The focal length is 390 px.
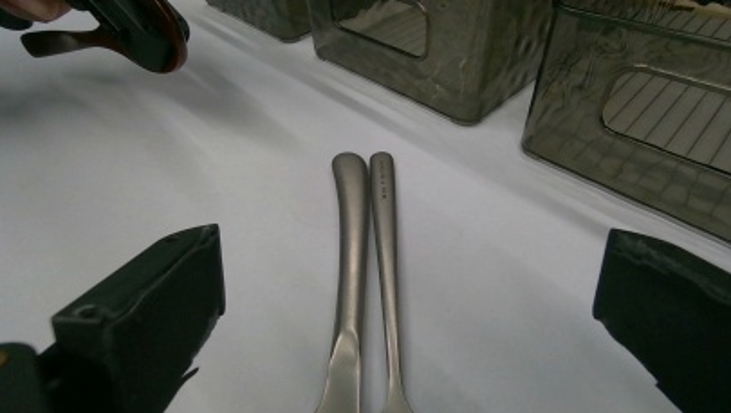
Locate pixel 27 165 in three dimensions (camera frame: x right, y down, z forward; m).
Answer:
(-0.207, -0.026, 0.241)

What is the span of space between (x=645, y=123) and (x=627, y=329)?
0.623ft

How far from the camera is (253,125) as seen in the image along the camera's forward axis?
0.820 feet

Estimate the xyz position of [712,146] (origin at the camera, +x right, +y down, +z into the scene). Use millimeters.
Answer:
(182, -31, 203)

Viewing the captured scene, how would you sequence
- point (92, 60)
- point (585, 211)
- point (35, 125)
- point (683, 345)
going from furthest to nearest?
point (92, 60) → point (35, 125) → point (585, 211) → point (683, 345)

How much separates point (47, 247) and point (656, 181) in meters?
0.286

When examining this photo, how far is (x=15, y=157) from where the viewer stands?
24.7cm

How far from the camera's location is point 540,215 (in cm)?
18.0

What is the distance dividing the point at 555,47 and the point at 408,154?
0.281 feet

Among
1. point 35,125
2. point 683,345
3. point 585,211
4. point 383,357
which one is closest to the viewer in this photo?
point 683,345

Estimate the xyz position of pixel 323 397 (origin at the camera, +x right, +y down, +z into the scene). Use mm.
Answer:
(-14, 65, 133)

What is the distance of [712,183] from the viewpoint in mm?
154

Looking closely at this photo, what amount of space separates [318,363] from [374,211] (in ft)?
0.242

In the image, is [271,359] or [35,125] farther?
[35,125]

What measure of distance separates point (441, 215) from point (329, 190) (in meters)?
0.059

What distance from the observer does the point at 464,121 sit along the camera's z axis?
0.230 m

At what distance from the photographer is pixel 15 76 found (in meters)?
0.326

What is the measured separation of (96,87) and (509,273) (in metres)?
0.325

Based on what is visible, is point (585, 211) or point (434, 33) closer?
point (585, 211)

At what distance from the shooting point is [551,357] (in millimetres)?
136

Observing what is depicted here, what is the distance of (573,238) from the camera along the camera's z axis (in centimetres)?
17.0

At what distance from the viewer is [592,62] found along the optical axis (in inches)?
6.44

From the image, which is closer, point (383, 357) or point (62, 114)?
point (383, 357)
